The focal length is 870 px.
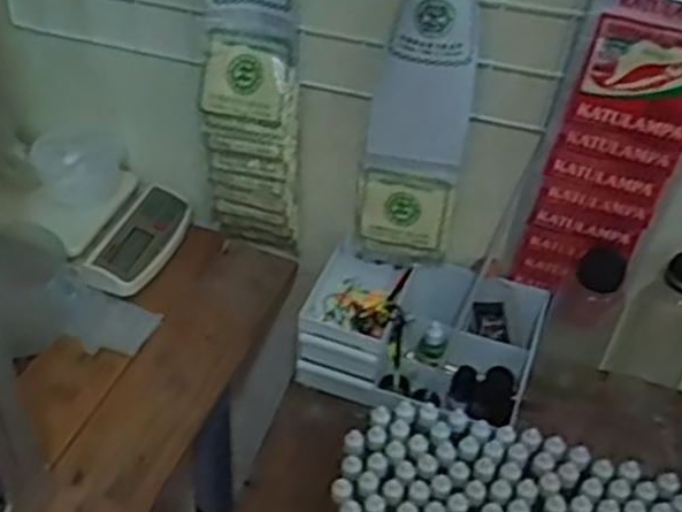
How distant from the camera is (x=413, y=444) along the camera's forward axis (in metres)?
0.835

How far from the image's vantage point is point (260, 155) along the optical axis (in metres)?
0.873

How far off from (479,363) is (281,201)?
26.3cm

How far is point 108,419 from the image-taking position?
0.781 m

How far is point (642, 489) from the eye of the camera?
0.817 m

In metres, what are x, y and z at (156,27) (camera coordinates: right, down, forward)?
(-0.186, -0.231, 0.862)

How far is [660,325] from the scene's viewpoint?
0.904 m

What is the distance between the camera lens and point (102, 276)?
34.60 inches

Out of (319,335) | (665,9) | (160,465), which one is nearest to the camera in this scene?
(665,9)

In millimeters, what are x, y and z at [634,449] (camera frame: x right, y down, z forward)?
(293, 195, 920)

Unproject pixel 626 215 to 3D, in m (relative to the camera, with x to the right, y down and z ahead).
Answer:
(0.255, -0.037, 0.818)

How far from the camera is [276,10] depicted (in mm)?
802

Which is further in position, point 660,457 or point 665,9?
point 660,457

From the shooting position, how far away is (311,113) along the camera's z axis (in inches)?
33.91

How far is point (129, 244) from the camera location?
0.911m

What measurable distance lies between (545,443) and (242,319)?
1.058ft

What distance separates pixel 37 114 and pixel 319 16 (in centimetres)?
36.7

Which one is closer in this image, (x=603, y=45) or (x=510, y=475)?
(x=603, y=45)

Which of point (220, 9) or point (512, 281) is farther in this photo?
point (512, 281)

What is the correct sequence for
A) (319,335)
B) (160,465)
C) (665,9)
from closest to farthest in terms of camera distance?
1. (665,9)
2. (160,465)
3. (319,335)

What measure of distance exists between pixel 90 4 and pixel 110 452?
17.74 inches

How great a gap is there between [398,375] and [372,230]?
154mm

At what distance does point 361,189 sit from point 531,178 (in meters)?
0.163
